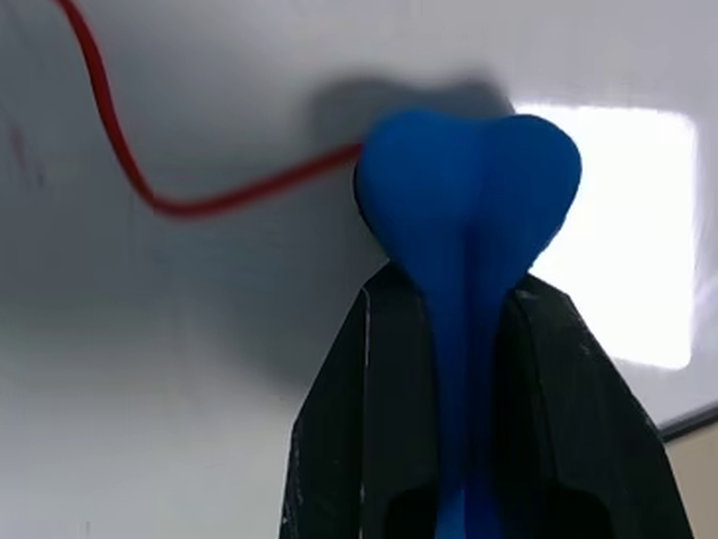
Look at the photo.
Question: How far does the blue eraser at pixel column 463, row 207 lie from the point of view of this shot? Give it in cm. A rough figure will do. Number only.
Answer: 11

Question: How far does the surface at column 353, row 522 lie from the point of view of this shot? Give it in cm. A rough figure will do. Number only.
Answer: 8

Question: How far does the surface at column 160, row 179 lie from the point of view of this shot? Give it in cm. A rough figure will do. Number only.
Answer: 12

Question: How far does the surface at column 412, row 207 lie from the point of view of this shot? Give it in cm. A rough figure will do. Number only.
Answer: 11

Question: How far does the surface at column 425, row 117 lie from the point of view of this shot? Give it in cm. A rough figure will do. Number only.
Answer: 12

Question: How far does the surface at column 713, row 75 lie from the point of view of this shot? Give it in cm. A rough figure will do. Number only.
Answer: 13

